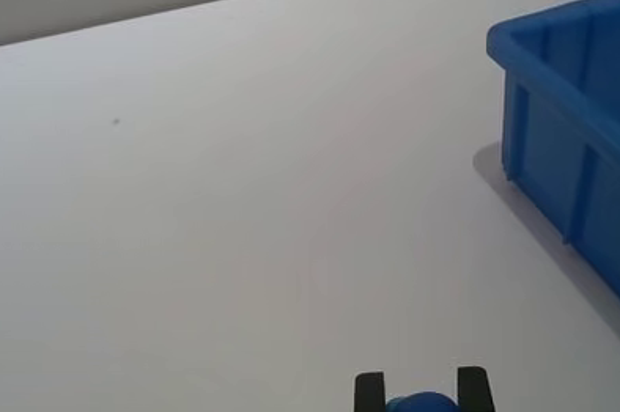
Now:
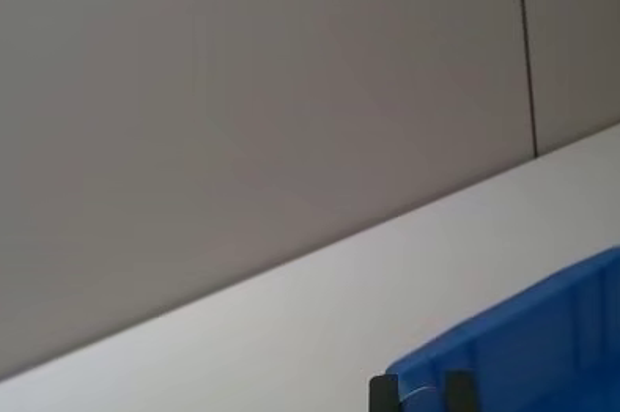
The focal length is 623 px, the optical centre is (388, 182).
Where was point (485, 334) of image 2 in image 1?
[612, 12]
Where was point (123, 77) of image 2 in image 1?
out of view
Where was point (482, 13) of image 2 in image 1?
out of view
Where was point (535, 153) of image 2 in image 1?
out of view
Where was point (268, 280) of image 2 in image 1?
out of view
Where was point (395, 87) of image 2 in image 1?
out of view
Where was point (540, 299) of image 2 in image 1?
out of view
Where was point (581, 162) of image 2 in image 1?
out of view
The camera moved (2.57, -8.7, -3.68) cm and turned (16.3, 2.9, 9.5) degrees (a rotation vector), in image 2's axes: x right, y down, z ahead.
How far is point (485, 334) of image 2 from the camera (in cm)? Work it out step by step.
Same point in image 1: (612, 12)
Lens distortion: small
Without the rotation = (612, 12) rotated by (-16.3, -2.9, -9.5) degrees = (553, 164)
Disparity in y = 164 - 334 = -170 px
Pixels from centre = 164 - 182 = -18 px
Depth = (focal length × move down - pixels from centre × move ahead) / disparity = (623 × (-8.7) - (-18) × (-3.68)) / (-170) = (-5420.1 - 66.24) / (-170) = -5486.34 / (-170) = 32.3 cm
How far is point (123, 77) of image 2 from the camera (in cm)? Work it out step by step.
Same point in image 1: out of view, so can't triangulate
Estimated depth ≈ 45.5 cm
